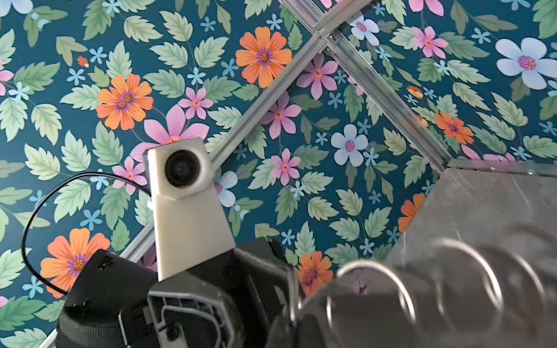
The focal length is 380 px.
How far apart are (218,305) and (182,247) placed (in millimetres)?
67

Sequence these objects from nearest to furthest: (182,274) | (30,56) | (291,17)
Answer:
(182,274) < (30,56) < (291,17)

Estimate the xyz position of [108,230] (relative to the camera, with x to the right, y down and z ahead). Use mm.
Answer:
(-312, 93, 750)

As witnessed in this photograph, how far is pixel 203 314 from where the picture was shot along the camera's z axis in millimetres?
202

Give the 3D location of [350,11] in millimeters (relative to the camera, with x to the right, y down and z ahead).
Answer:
(129, -269, 638)

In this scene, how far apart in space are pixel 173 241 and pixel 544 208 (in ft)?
1.827

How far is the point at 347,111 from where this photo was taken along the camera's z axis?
2.773 feet

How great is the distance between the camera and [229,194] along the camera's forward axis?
80.0cm

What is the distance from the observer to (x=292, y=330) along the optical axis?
9.2cm

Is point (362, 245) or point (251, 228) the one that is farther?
point (362, 245)

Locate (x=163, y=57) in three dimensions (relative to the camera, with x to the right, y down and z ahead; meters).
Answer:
(-0.225, -0.220, 0.748)

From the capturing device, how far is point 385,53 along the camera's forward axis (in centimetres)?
72.2

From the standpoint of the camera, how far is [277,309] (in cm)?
22.6

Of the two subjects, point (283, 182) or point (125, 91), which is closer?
point (125, 91)

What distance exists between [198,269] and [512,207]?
1.870 feet

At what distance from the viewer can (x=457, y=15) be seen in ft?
1.708

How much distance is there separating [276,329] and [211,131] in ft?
2.331

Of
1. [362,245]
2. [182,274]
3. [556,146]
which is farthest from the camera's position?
[362,245]

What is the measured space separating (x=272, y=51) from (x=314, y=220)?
0.353 m

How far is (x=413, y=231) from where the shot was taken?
2.571 ft

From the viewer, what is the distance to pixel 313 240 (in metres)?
0.848

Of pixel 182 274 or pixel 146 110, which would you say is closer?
pixel 182 274

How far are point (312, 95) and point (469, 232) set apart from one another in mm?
391
